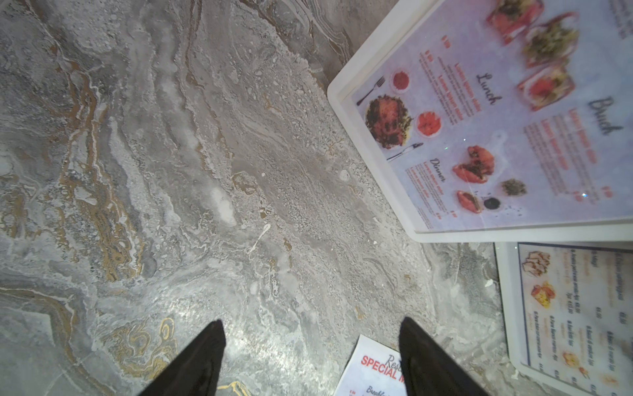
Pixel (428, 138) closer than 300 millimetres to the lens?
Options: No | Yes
Yes
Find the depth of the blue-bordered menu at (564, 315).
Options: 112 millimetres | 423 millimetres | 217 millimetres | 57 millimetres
217 millimetres
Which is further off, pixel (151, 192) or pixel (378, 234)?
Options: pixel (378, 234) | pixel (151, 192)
pixel (378, 234)
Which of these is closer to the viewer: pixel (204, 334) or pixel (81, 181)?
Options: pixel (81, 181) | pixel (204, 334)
pixel (204, 334)
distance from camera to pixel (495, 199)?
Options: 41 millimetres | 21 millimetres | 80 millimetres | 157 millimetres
157 millimetres
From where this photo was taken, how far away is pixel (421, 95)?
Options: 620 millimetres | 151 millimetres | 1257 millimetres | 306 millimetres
151 millimetres
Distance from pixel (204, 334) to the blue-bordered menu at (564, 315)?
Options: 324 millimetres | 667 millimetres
324 millimetres
